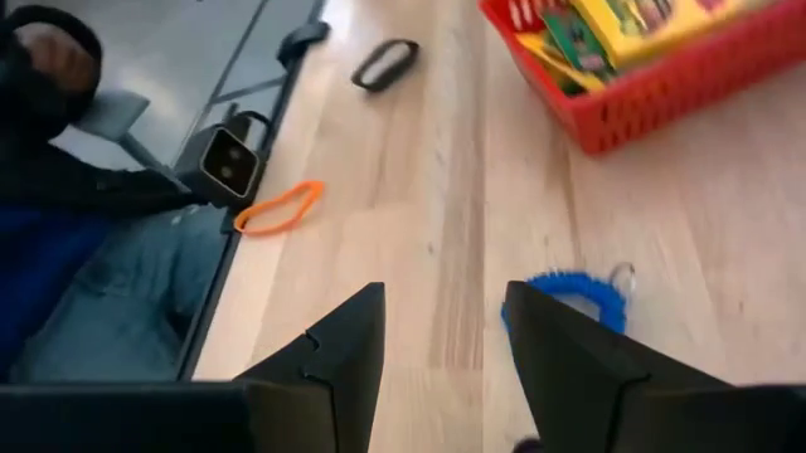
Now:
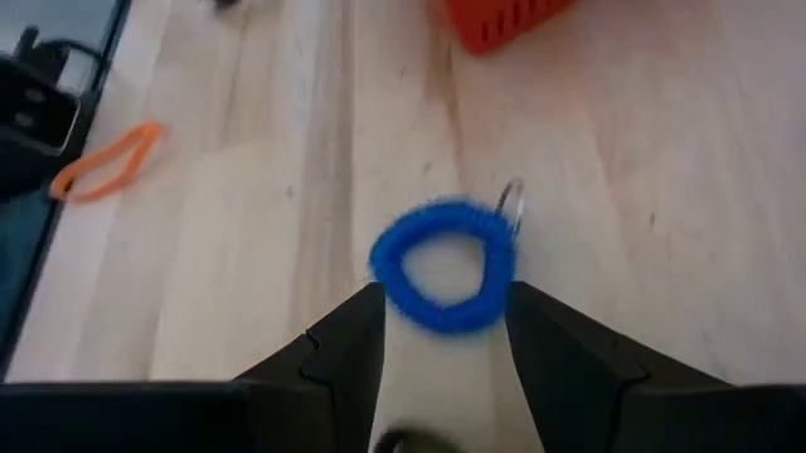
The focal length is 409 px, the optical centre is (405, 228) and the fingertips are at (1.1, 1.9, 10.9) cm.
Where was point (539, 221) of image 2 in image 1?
[644, 297]
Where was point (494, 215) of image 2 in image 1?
[609, 289]
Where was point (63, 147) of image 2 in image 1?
[245, 194]
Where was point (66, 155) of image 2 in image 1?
[246, 200]
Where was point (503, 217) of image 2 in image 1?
[615, 289]
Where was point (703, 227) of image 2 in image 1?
[785, 318]
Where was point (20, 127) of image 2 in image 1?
[222, 178]
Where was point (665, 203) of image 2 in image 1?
[753, 295]
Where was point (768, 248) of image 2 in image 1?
out of view
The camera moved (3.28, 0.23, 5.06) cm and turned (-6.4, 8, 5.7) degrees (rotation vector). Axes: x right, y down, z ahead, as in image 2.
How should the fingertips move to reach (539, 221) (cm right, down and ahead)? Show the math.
Same point in image 1: (644, 297)
Lens distortion: small, but the point shifts too little to triangulate reliably
Depth by eye ≈ 13.8 cm
Right of the camera = (x - centre x) * depth / focal length = (539 - 405) * 13.8 / 409 = 4.5 cm
Down from the camera = (y - centre y) * depth / focal length = (221 - 228) * 13.8 / 409 = -0.2 cm
Offset = (right, down, depth) - fingertips = (4.5, -0.2, 13.8) - (1.1, 1.9, 10.9) = (3.4, -2.1, 2.9) cm
Is that point where the fingertips would close? no
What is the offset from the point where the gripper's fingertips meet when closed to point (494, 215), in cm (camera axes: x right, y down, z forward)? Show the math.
Same point in image 1: (609, 289)
Lens distortion: small
Without the rotation = (609, 289) rotated by (6.4, -8, -5.7) degrees = (543, 224)
Disparity in x = 543 - 494 = 49 px
Pixels from centre = 543 - 405 = 138 px
Depth = (focal length * move right - pixels from centre * move ahead) / disparity = (409 * 3.28 - 138 * 5.06) / 49 = (1341.52 - 698.28) / 49 = 643.24 / 49 = 13.1 cm
Right of the camera = (x - centre x) * depth / focal length = (494 - 405) * 13.1 / 409 = 2.9 cm
Down from the camera = (y - centre y) * depth / focal length = (215 - 228) * 13.1 / 409 = -0.4 cm
Offset = (right, down, depth) - fingertips = (2.9, -0.4, 13.1) - (1.1, 1.9, 10.9) = (1.8, -2.3, 2.2) cm
Is that point where the fingertips would close? no
